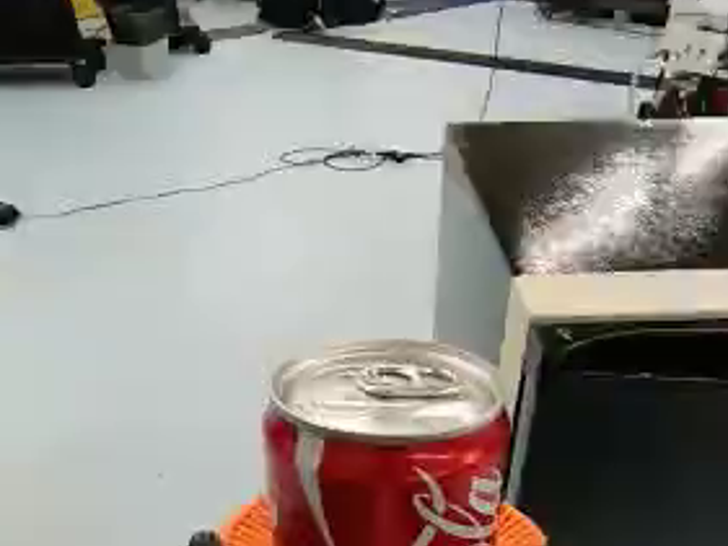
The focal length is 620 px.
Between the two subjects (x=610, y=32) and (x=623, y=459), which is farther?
(x=610, y=32)

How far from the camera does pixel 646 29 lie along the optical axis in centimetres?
569.5

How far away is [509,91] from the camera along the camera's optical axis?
4.011 m

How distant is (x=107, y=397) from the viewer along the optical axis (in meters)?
1.475

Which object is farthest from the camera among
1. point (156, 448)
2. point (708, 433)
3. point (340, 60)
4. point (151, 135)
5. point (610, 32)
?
point (610, 32)

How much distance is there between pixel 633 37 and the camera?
542.7cm

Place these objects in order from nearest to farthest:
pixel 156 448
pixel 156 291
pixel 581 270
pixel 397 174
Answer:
pixel 581 270 → pixel 156 448 → pixel 156 291 → pixel 397 174

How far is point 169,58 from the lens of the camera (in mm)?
4782

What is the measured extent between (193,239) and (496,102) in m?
2.218

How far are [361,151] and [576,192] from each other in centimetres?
253.3

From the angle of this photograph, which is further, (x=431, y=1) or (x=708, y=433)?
(x=431, y=1)

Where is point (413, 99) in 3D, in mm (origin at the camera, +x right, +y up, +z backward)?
(295, 951, -3838)

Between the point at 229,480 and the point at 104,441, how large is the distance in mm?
318

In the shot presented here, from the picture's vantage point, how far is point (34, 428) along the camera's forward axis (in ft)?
4.519

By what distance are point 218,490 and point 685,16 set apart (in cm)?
286.5

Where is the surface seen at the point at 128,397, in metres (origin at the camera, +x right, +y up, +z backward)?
(-0.556, -0.298, -1.474)

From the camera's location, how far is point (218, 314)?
5.910 ft

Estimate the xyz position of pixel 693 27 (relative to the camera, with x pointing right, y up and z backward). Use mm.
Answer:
(1440, 1044, -2925)

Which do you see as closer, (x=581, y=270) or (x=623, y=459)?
(x=623, y=459)

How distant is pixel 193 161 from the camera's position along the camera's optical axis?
2934mm

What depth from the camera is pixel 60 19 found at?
408.0 cm

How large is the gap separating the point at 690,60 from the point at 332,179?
168.6 cm

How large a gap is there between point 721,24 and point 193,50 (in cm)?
352.4
